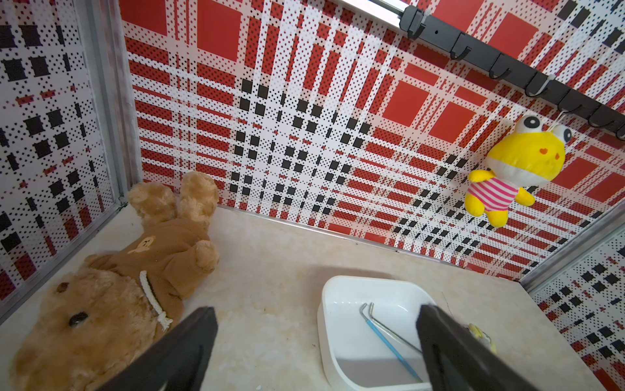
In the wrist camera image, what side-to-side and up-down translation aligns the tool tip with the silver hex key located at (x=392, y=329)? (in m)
right: 0.157; down: 0.341

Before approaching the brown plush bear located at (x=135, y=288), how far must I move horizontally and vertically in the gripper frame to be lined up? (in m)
left: 0.215; down: 0.127

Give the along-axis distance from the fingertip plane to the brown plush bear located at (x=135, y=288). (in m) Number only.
0.123

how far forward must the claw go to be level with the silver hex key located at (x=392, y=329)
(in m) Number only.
0.214

